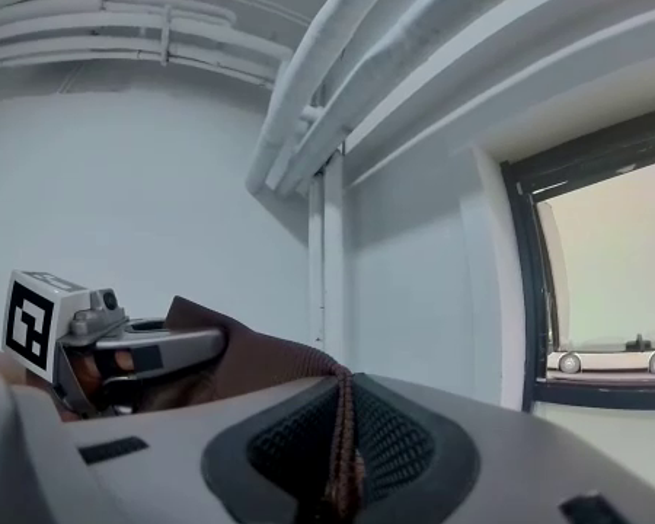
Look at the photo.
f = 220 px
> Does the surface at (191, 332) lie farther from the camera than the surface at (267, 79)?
no
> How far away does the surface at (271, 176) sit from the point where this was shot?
143.2 centimeters
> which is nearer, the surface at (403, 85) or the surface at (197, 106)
the surface at (403, 85)
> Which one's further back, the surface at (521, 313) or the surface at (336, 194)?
the surface at (336, 194)
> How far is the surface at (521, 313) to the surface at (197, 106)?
216.6 centimeters
